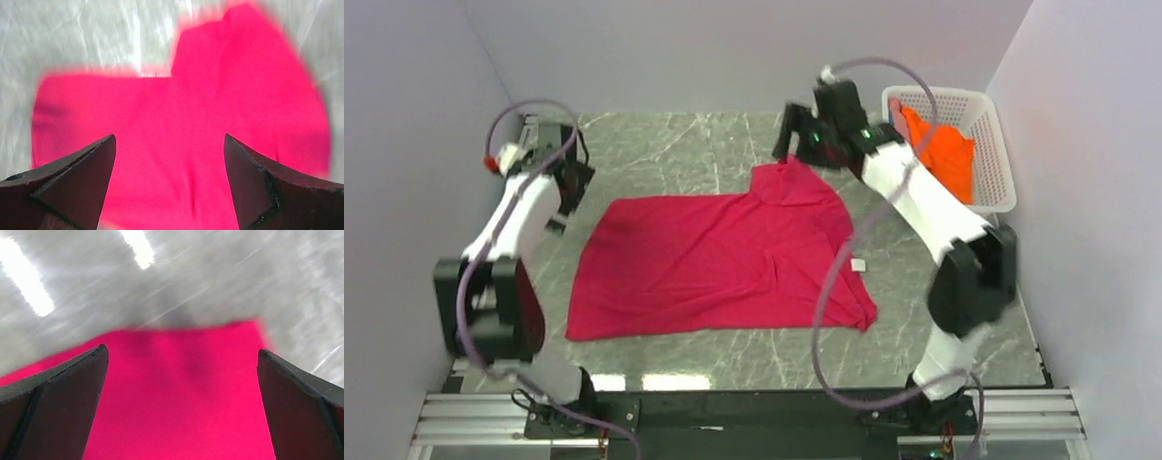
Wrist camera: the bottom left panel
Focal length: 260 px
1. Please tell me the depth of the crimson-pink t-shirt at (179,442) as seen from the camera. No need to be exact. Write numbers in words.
Thirty centimetres.
